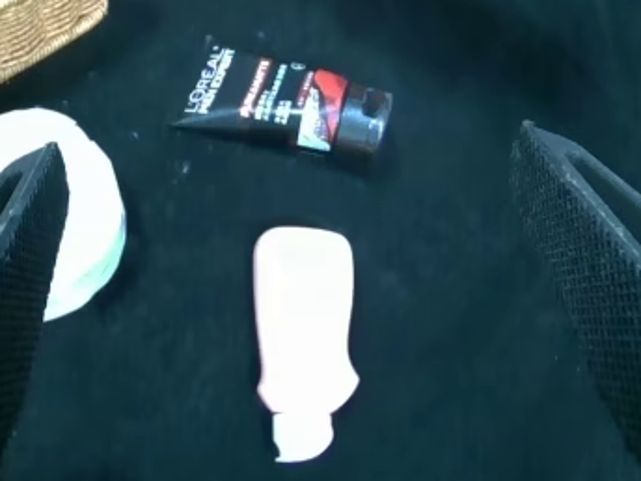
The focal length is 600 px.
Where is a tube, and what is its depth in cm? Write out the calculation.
Location: (282, 103)
Endpoints: (196, 83), (383, 135)
Size in the image = sqrt((383 - 196)**2 + (135 - 83)**2) = 194 px
Physical size ~ 11.9 cm
Depth = focal length * physical size / size in the image = 600 * 11.9 / 194 = 36.8 cm
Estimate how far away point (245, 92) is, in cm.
36.6
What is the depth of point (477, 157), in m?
0.415
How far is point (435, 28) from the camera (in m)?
0.460
